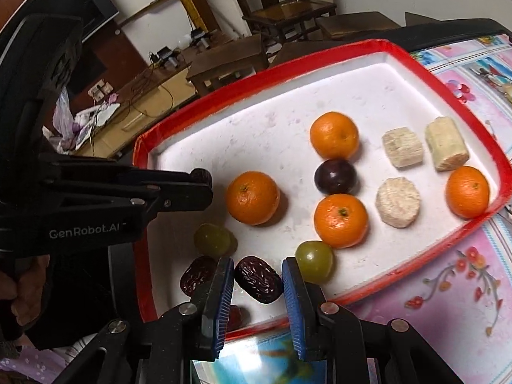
- which direction does the dark purple round fruit located at (334,176) need to be dragged to reach the date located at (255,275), right or left? Answer in JSON.
- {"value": "left"}
- Vertically in the image, from the date to the dark purple round fruit located at (334,176): up or down? Answer in JSON.
- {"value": "up"}
- Would the date be too wide for fingers opened to 0.31 in? Answer in JSON.
- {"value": true}
